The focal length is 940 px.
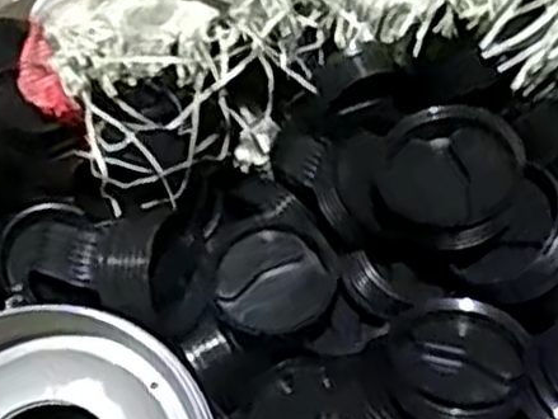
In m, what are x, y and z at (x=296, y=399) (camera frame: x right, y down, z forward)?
(0.010, 0.103, 0.502)

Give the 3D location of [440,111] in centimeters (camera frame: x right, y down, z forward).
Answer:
(7.9, -4.8, 46.5)

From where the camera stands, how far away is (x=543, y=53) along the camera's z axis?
0.455 m

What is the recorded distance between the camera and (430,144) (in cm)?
47.5

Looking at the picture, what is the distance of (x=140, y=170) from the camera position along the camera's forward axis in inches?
19.87

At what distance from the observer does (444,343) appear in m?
0.476

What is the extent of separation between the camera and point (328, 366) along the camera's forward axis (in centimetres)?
50.4

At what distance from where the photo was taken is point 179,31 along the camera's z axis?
488 millimetres

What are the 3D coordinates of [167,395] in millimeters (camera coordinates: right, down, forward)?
(-56, 93, 466)

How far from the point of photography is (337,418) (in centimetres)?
47.6

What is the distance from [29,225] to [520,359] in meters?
0.289

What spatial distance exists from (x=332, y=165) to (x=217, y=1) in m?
0.102

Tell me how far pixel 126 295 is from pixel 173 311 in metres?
0.032

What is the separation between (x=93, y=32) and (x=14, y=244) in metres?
0.158

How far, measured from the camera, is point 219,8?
490 mm

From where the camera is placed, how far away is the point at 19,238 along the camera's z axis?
0.557 metres
